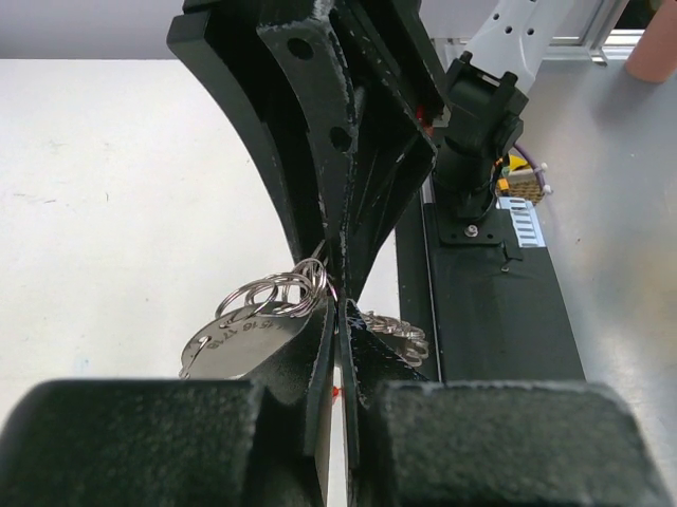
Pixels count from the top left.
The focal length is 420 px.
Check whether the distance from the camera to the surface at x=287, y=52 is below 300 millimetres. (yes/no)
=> yes
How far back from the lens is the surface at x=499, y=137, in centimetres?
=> The camera is 38.5 centimetres from the surface at x=499, y=137.
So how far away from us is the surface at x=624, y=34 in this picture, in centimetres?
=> Close to 66.8 centimetres.
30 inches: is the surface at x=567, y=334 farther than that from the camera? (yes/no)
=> no
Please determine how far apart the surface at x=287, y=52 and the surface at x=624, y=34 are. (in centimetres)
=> Approximately 79.5 centimetres.
